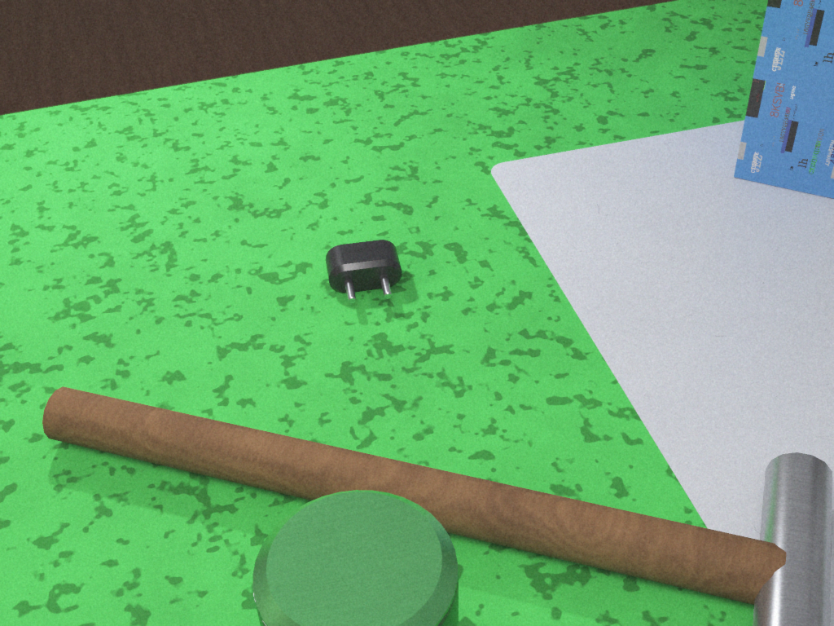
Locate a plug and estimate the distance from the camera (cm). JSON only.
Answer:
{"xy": [363, 267], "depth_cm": 55.0}

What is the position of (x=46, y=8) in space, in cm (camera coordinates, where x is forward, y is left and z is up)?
(262.6, 93.8, 76.9)

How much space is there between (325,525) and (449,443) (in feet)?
0.67

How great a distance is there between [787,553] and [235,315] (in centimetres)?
29.8

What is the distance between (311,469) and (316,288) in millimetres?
154

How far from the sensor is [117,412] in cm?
46.2

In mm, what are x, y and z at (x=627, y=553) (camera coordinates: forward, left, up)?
(402, -81, -93)

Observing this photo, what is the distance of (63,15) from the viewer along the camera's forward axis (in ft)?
8.49

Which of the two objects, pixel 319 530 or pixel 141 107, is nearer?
pixel 319 530

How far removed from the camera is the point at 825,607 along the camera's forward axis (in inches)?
14.92

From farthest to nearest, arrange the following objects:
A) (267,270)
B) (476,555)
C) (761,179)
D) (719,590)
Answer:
(761,179), (267,270), (476,555), (719,590)

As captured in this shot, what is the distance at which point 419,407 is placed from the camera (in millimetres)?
494

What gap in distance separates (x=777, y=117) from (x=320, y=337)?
0.963 feet

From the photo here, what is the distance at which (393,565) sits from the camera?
0.866 feet

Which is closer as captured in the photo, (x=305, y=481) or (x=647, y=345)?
(x=305, y=481)

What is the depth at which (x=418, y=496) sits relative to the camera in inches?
16.66

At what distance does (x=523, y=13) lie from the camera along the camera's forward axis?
8.260 feet

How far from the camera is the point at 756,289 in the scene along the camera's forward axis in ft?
1.81
